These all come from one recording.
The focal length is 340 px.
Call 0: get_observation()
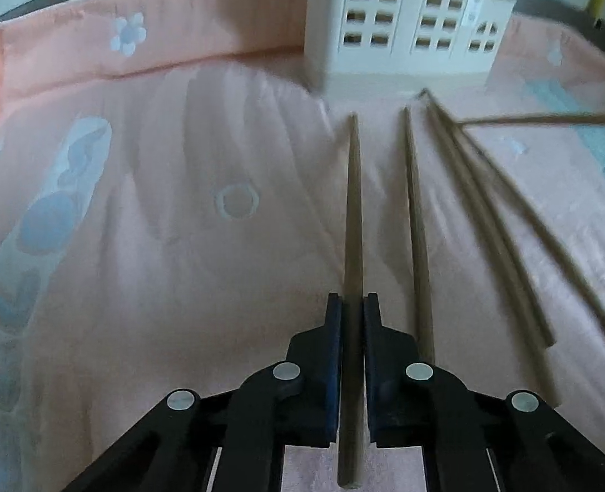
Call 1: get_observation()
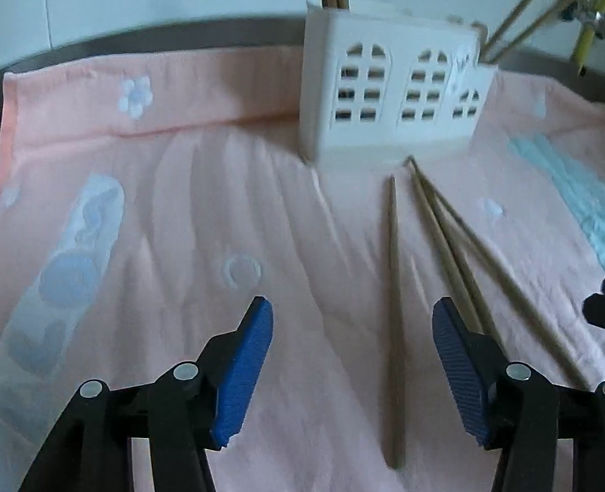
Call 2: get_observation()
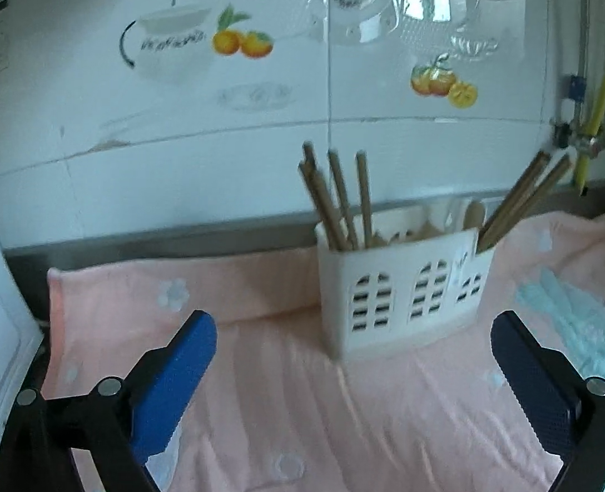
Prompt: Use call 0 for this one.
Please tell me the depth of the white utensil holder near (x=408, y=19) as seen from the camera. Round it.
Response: Depth: 21 centimetres.

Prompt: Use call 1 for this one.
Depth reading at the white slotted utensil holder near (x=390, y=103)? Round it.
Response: The depth is 27 centimetres.

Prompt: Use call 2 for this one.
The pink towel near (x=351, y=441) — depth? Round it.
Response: 27 centimetres.

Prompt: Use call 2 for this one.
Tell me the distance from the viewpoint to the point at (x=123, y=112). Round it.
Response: Close to 33 centimetres.

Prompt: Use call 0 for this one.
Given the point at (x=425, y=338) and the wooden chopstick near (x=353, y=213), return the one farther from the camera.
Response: The wooden chopstick near (x=353, y=213), I'd say.

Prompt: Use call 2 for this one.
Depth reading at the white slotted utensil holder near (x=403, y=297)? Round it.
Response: About 32 centimetres.

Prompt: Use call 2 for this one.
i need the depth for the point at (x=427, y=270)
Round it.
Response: The camera is 31 centimetres from the point at (x=427, y=270).

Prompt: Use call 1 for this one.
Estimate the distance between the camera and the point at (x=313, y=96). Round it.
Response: About 26 centimetres.

